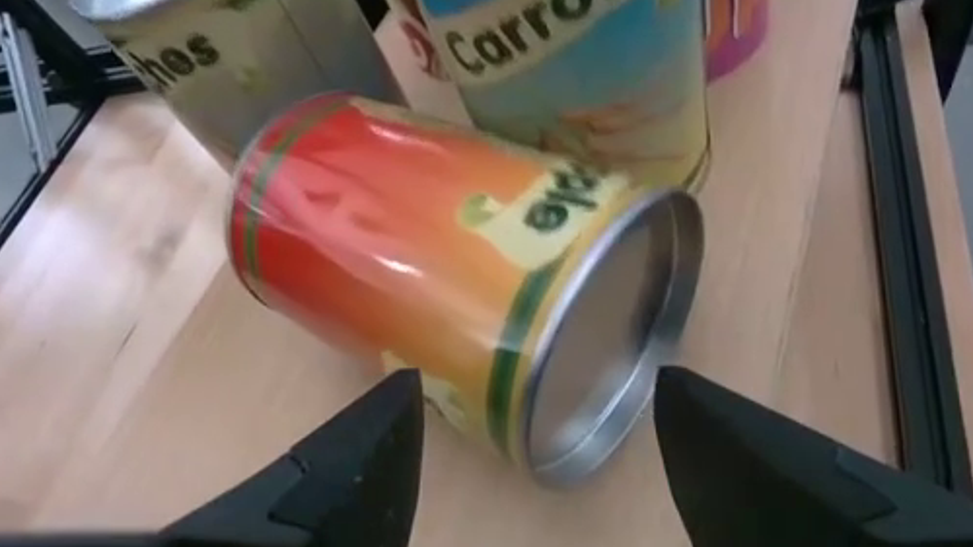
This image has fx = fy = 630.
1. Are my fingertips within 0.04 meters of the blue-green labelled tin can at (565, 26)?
No
